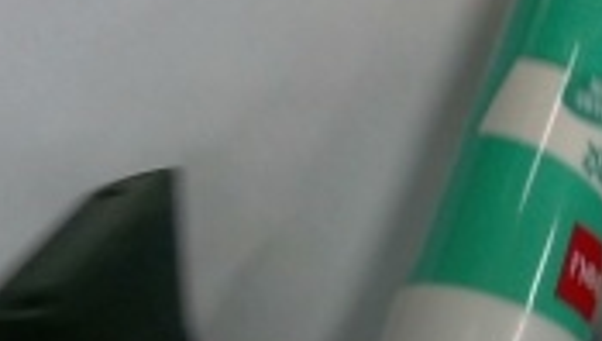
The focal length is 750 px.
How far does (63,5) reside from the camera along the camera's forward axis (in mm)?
137

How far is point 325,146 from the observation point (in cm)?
12.4

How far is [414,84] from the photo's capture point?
0.128 m

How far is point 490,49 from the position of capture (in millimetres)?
130

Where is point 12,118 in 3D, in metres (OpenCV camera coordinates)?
(-0.047, -0.008, 0.128)

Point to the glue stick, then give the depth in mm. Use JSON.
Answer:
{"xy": [531, 246], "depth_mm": 89}

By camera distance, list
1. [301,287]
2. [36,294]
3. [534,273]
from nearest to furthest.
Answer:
1. [36,294]
2. [534,273]
3. [301,287]

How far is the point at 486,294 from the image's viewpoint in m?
0.087

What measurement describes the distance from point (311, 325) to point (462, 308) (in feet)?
0.102

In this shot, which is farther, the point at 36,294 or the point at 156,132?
the point at 156,132

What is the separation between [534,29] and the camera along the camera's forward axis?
0.343 ft

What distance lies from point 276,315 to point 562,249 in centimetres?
4.4

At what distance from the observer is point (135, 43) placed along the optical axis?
0.133 metres

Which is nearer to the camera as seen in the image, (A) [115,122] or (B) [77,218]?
(B) [77,218]

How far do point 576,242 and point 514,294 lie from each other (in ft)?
0.037

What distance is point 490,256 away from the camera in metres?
0.089

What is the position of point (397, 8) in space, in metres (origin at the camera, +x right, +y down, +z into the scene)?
(0.018, -0.029, 0.135)

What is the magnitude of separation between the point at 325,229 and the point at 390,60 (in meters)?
0.033
